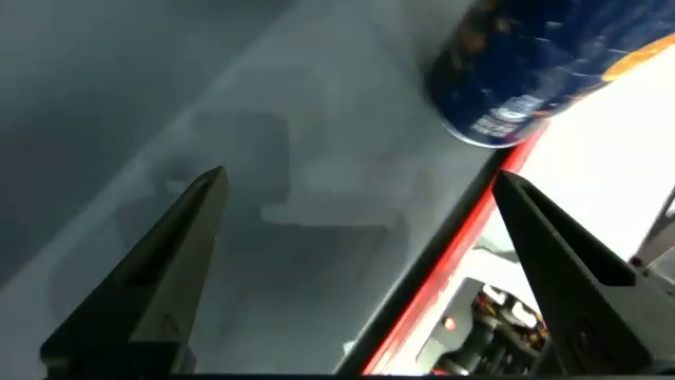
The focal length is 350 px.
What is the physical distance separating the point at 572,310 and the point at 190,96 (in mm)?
182

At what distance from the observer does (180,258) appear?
88mm

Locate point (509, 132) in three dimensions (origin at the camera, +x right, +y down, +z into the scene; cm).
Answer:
(8.6, -3.0, 16.7)

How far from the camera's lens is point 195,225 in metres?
0.098

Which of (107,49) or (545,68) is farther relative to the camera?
(107,49)

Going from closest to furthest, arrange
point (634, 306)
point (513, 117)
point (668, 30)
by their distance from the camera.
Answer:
1. point (634, 306)
2. point (668, 30)
3. point (513, 117)

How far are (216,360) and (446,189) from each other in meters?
0.135

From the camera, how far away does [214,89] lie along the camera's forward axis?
180 mm

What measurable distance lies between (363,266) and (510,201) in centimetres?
7.5

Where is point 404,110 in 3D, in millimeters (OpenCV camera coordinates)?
(37, -45, 185)

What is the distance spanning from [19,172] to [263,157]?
0.377ft

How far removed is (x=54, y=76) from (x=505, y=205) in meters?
0.220

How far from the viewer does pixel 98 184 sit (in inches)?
6.47

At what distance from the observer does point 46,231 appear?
158 millimetres

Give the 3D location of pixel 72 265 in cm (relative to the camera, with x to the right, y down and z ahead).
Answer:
(-11.9, 3.3, 15.5)

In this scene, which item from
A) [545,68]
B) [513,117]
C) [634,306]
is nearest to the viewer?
[634,306]

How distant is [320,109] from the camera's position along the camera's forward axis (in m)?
0.182

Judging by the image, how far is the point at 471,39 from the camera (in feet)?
0.471

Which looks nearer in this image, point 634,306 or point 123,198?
point 634,306

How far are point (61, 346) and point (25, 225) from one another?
13.2 cm

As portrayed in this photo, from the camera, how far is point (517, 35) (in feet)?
0.394

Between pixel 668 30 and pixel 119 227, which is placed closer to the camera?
pixel 668 30

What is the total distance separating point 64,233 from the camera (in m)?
0.158
